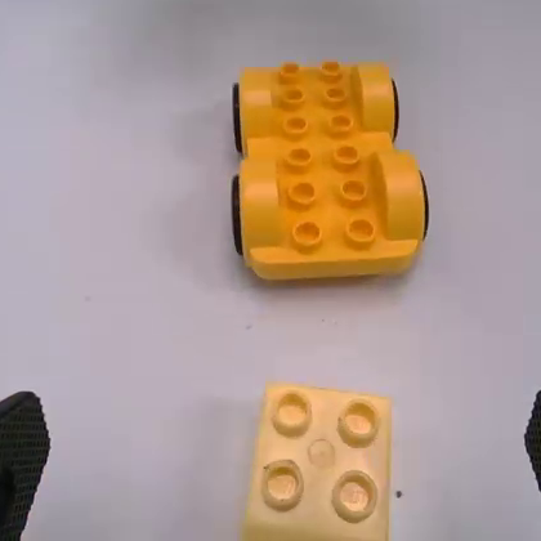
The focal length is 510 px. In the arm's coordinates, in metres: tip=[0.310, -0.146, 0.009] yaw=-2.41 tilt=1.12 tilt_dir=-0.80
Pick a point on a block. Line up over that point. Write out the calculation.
Block: pixel (318, 463)
Where the gripper would land: (298, 459)
Offset right in the picture ≈ 0.005 m
Offset up in the picture ≈ 0.000 m
Picture right, in the arm's axes = (cos(yaw), sin(yaw)) = (cos(-2.41), sin(-2.41)) = (-0.744, -0.668)
Picture up, in the arm's axes = (-sin(yaw), cos(yaw)) = (0.668, -0.744)
Move = offset right × picture right + offset up × picture up = 0.005 × (-0.744, -0.668) + 0.000 × (0.668, -0.744) = (-0.004, -0.003) m
Target = tip + move = (0.310, -0.146) + (-0.004, -0.003) = (0.306, -0.149) m
Length of the move = √((-0.004)² + (-0.003)²) = 0.005 m
Already lined up (within 0.02 m)? 0.005 < 0.02, so yes
